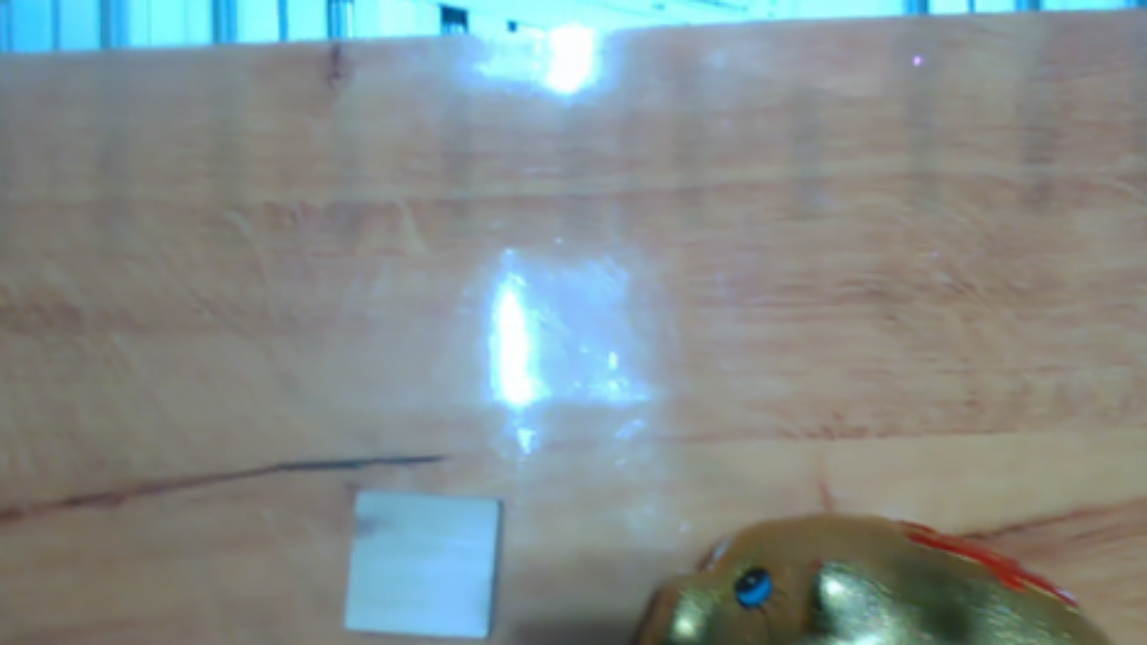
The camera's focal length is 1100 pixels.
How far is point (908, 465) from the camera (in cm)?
43.6
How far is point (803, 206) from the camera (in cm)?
43.8
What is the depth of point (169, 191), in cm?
43.6
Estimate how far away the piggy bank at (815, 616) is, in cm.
34.2
